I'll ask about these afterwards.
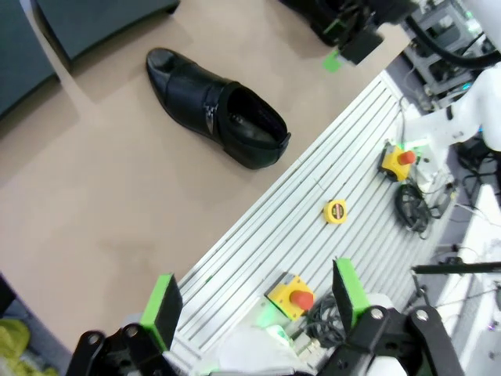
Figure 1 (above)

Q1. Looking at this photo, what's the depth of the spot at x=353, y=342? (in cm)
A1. 8.3 cm or so.

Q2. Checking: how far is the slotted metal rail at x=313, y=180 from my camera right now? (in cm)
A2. The camera is 68.5 cm from the slotted metal rail at x=313, y=180.

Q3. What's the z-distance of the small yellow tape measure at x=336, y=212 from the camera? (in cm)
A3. Close to 67.2 cm.

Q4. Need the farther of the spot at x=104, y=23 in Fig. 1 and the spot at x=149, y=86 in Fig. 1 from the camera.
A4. The spot at x=149, y=86 in Fig. 1 is deeper.

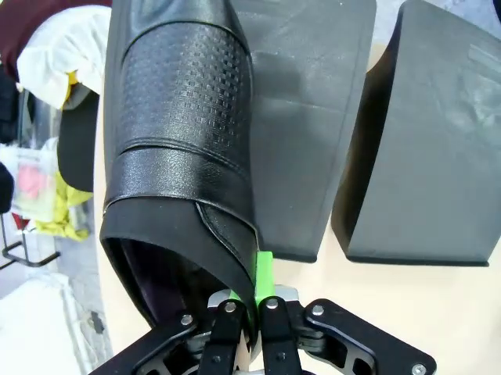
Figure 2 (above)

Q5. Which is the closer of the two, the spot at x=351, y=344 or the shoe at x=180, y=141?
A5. I'd say the spot at x=351, y=344.

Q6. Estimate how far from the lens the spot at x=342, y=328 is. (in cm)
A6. 9.0 cm from the camera.

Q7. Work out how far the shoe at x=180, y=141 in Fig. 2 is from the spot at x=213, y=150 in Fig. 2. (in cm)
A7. Around 1.4 cm, point to point.

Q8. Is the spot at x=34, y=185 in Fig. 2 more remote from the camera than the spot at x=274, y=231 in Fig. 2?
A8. Yes.

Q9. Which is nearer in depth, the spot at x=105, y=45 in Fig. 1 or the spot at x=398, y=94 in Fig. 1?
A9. Closer: the spot at x=105, y=45 in Fig. 1

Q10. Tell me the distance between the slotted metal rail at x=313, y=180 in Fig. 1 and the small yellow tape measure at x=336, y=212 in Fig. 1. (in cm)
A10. Close to 9.6 cm.

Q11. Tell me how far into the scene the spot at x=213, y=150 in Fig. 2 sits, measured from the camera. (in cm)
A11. Depth: 11.2 cm.

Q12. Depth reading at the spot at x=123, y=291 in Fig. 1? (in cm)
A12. It's roughly 37.3 cm from the lens.

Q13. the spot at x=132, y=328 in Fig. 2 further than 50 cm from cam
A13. No.

